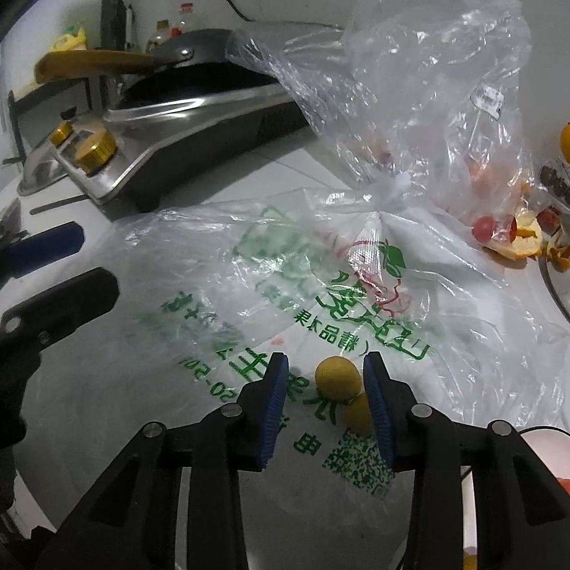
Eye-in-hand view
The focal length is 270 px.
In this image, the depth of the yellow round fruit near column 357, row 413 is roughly 0.130 m.
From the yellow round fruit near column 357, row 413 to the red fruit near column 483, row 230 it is 0.205 m.
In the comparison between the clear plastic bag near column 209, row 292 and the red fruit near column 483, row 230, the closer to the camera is the clear plastic bag.
